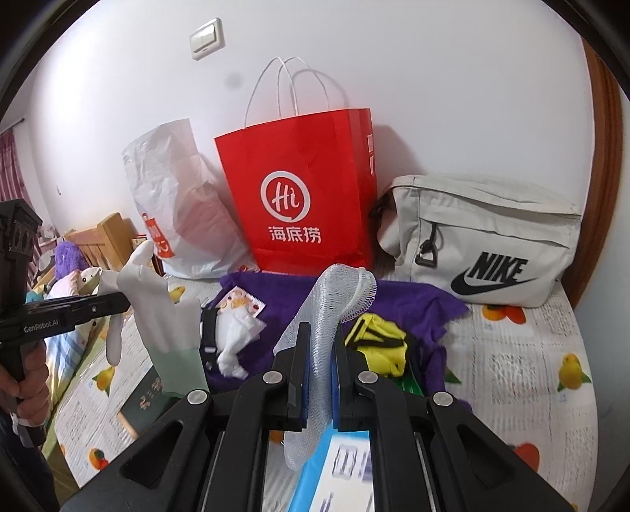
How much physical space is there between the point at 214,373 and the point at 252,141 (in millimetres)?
338

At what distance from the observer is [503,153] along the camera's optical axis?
0.299 m

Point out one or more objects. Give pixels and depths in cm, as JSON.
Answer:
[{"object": "blue box", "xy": [339, 469], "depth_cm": 14.6}, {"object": "towel", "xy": [410, 299], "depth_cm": 32.6}, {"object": "glove", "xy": [165, 323], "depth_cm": 18.0}, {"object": "red bag", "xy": [303, 193], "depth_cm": 34.1}, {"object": "Miniso bag", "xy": [177, 209], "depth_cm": 36.1}, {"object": "Nike pouch", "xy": [484, 240], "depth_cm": 27.1}]

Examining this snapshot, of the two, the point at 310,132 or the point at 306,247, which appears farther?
the point at 306,247

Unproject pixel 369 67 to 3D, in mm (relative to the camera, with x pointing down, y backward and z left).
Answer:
(-333, -295, -82)

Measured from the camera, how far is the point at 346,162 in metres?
0.295

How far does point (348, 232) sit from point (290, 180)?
0.115 metres

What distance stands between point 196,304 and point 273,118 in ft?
1.237

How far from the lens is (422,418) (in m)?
0.063

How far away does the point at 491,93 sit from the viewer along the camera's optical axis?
246mm

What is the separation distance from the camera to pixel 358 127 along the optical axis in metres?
0.289

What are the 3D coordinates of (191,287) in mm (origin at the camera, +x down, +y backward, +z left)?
(41, -472, 279)

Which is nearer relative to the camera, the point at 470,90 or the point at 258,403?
the point at 258,403

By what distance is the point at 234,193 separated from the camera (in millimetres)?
392

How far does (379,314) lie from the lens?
34.1 centimetres

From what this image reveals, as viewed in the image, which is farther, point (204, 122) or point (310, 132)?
point (204, 122)

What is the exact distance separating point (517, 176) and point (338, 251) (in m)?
0.368

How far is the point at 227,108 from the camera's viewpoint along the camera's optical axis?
402 millimetres
